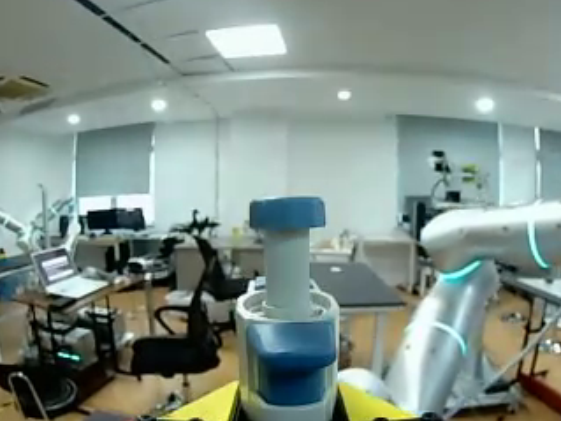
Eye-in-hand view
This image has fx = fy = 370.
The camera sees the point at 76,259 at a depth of 5.04 meters.
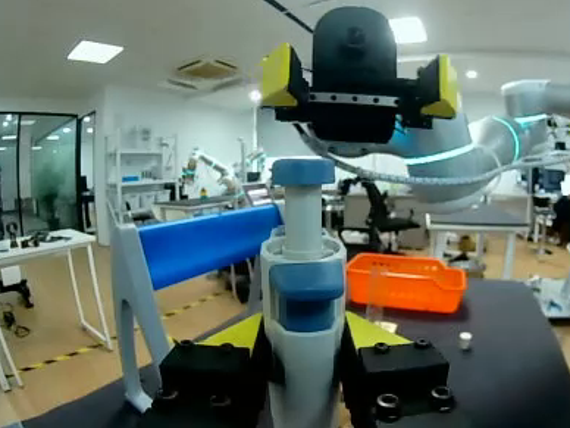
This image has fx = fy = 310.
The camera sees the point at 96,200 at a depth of 4.40 meters.
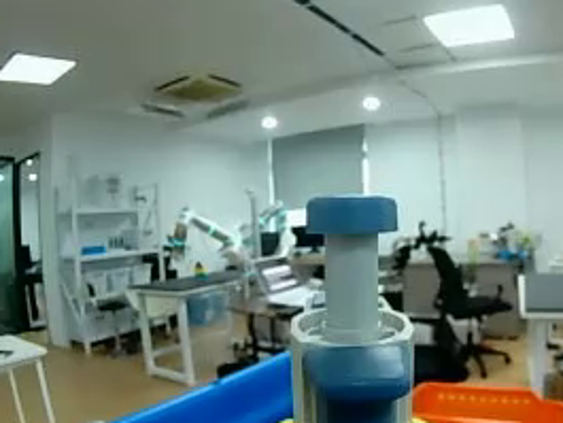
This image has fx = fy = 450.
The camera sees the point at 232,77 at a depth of 4.26 meters.
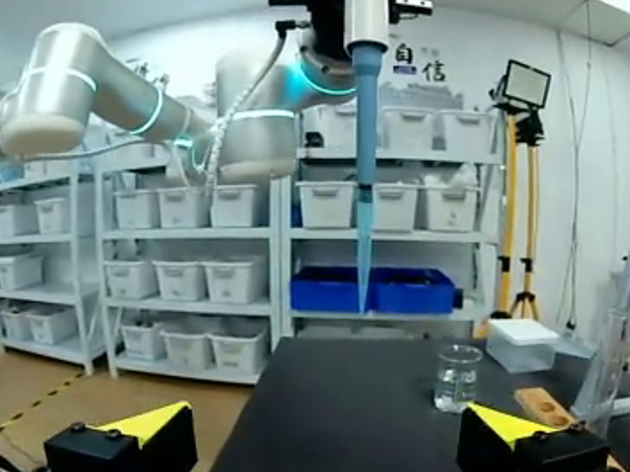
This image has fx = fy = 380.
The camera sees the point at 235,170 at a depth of 0.46 meters.
